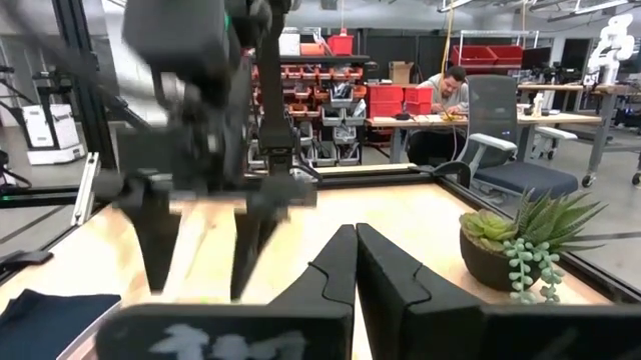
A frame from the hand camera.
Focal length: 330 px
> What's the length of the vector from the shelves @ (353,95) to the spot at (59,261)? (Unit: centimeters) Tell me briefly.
Roughly 194.8 centimeters in a straight line.
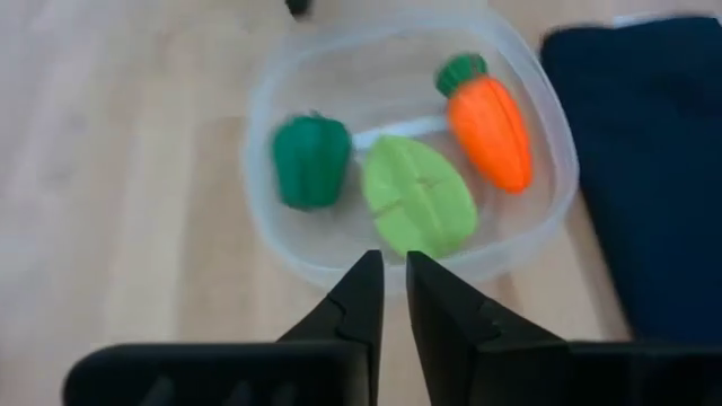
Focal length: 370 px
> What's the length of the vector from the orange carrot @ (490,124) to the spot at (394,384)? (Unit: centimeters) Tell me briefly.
Roughly 14.7 centimeters in a straight line.
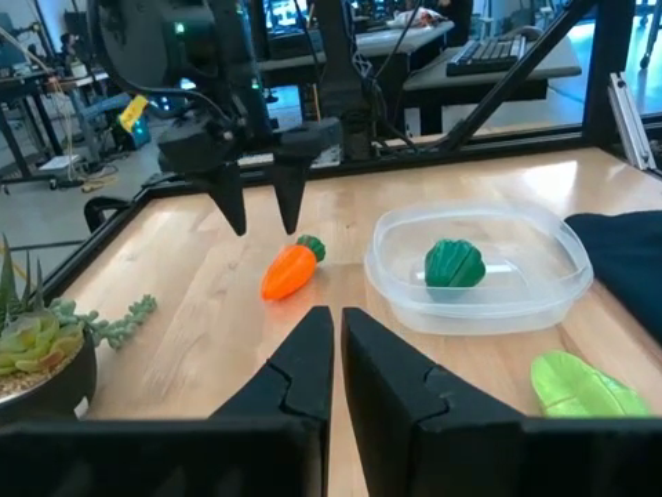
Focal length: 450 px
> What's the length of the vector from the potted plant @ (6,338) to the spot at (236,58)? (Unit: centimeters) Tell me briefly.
Roughly 26.7 centimeters in a straight line.
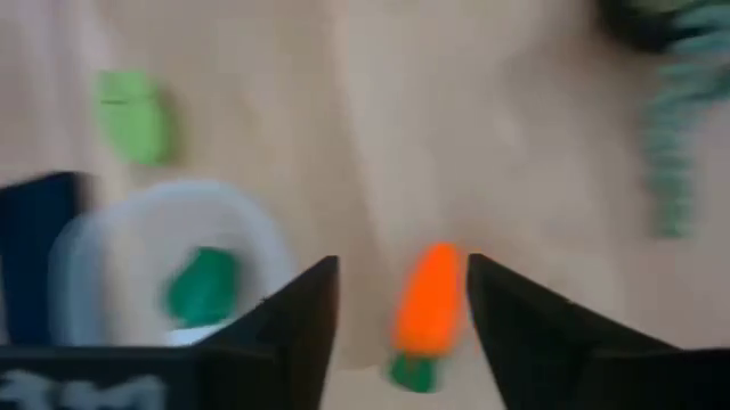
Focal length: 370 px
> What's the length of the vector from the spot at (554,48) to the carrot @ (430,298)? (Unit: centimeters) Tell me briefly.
Roughly 18.0 centimeters in a straight line.
